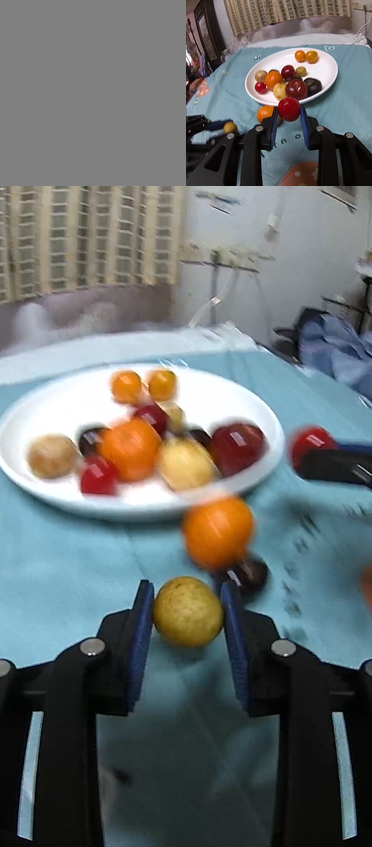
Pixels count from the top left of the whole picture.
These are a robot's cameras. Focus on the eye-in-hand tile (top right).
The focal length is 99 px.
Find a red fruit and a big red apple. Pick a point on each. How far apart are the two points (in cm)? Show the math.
Red fruit: pixel (289, 111), depth ≈ 11.3 cm
Big red apple: pixel (296, 89), depth ≈ 16.9 cm
Gap across the image ≈ 2.5 cm
Depth gap = 16.9 - 11.3 = 5.6 cm
Total distance = sqrt(gap across the image^2 + depth gap^2) = sqrt(2.5^2 + 5.6^2) = 6.1 cm
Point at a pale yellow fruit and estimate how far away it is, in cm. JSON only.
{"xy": [279, 90], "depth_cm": 19.7}
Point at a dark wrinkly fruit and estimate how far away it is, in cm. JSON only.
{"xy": [313, 86], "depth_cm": 19.5}
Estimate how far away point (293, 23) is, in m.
0.936
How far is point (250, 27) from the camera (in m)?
1.032
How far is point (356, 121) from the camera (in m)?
0.135
